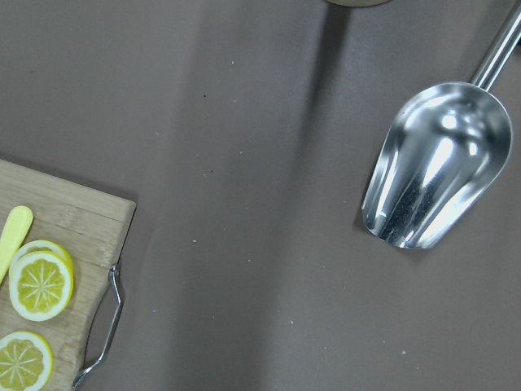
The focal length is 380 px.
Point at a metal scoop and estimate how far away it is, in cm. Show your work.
Location: (436, 166)
Endpoints: (418, 93), (502, 169)
Size in pixels = √((502 − 418)² + (169 − 93)²) = 113 px
Real size ≈ 9.4 cm
Distance = focal length × real size ÷ size in pixels = 380 × 9.4 ÷ 113 = 31.6 cm
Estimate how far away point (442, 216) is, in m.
0.325
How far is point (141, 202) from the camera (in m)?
0.367
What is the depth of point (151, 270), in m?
0.360
